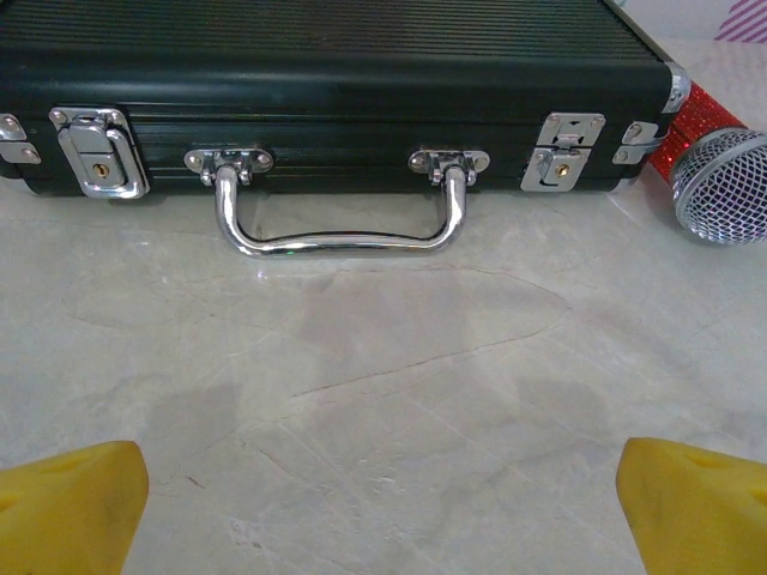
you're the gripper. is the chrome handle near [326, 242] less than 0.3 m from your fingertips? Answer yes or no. yes
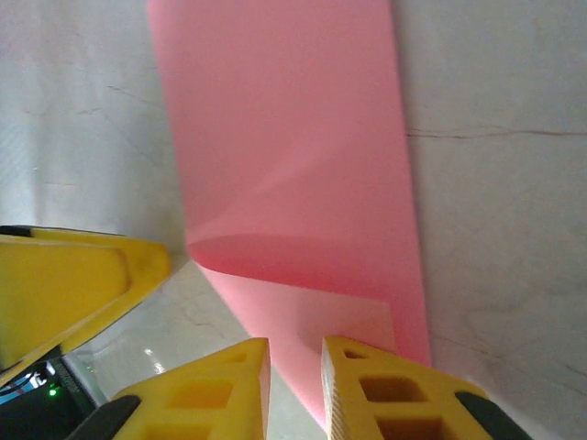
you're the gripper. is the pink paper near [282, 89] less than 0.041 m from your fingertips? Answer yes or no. no
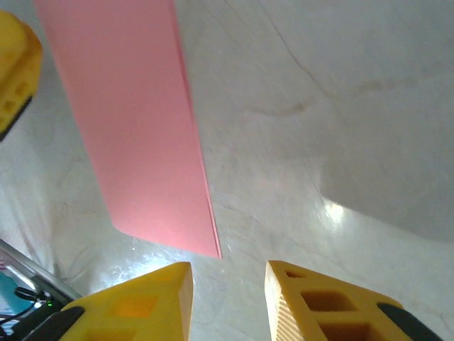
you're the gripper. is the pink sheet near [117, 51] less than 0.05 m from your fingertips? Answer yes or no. no
